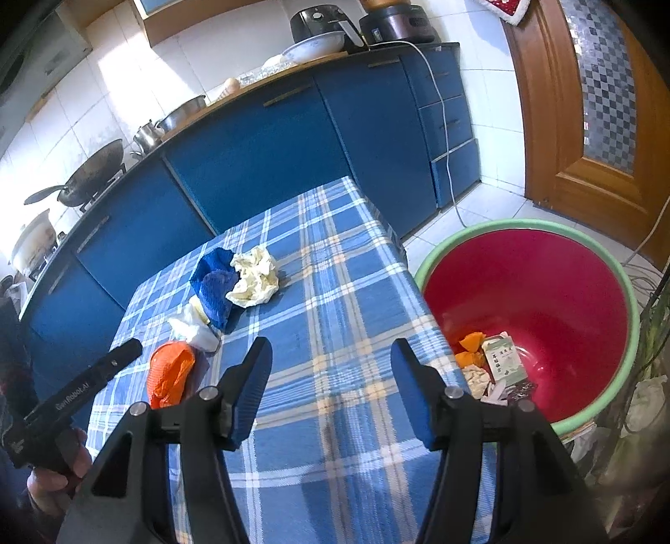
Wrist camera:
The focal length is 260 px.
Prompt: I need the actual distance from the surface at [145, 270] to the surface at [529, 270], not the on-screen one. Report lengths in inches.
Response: 33.7in.

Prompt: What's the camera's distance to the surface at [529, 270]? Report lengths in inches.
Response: 10.6in.

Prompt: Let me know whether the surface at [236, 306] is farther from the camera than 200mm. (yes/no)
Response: Yes.

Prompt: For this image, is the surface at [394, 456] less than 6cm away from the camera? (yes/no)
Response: No.

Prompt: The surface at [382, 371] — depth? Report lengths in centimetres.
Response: 17.2cm.

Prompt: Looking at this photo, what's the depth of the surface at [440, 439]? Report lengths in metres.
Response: 0.060m.

